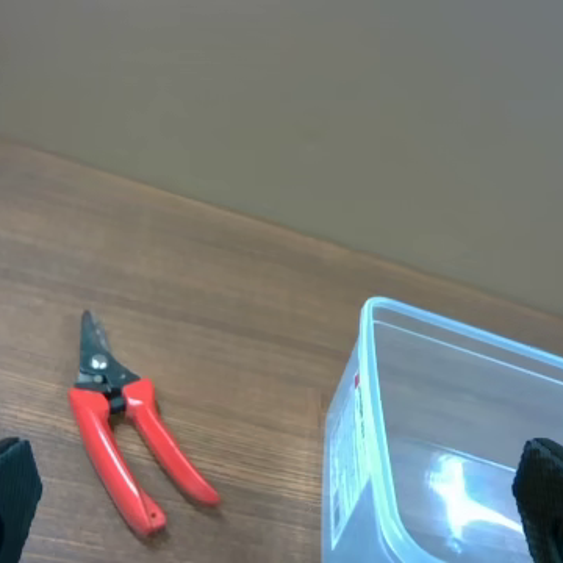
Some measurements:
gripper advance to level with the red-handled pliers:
7.0 inches
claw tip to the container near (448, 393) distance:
11.1 inches
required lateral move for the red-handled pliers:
left
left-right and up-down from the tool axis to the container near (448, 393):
right by 4.5 inches, then down by 5.9 inches
